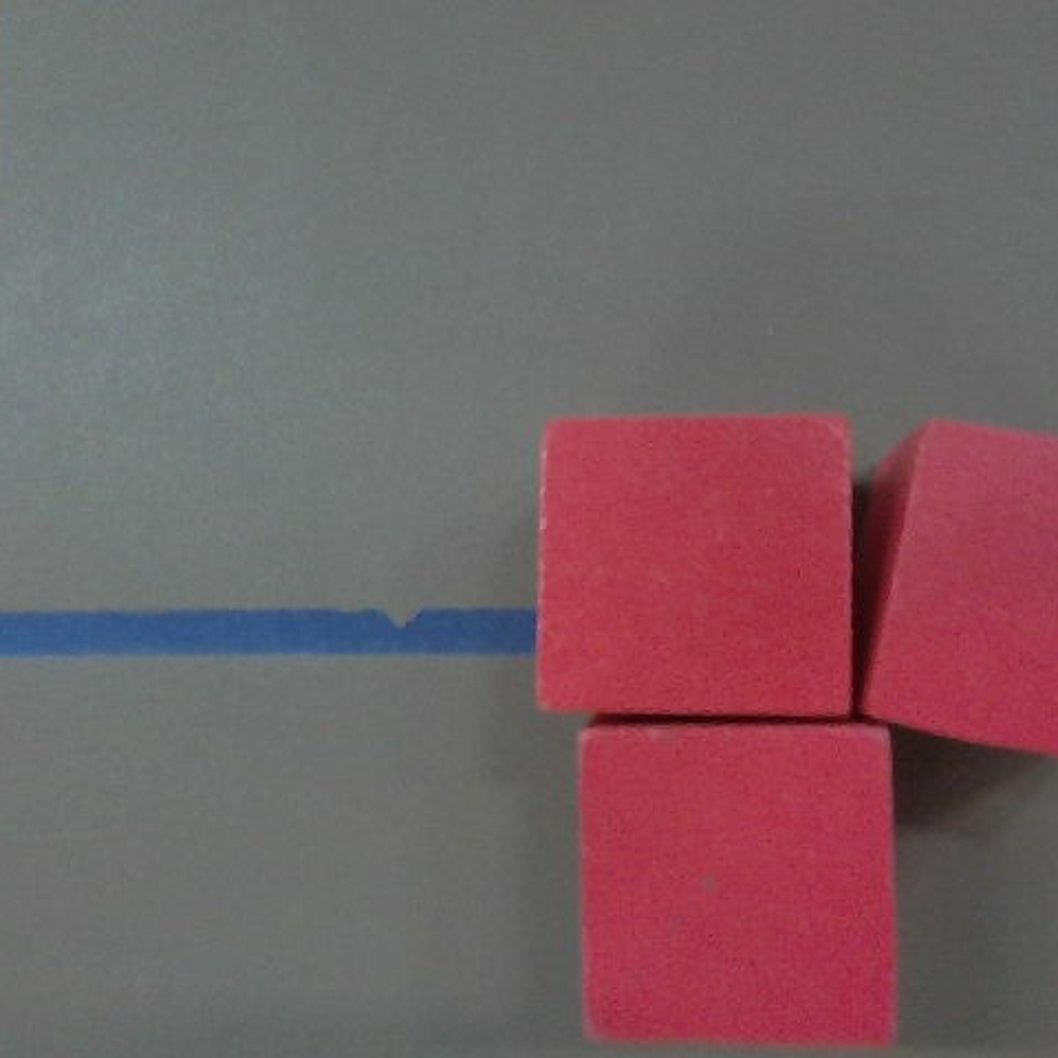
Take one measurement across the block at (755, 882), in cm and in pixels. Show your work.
Actual span ≈ 5.3 cm
Opposite edges: (583, 882), (891, 882)
Span in the image = 891 − 583 = 308 px
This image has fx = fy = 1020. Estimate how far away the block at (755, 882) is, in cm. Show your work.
Distance from the camera = focal length × actual span / span in the image = 1020 × 5.3 / 308 = 17.6 cm
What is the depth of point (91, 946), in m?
0.230
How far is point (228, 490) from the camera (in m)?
0.236
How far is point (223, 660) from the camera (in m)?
0.233
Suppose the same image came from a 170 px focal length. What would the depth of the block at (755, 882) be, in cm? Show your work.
Distance from the camera = focal length × actual span / span in the image = 170 × 5.3 / 308 = 2.9 cm
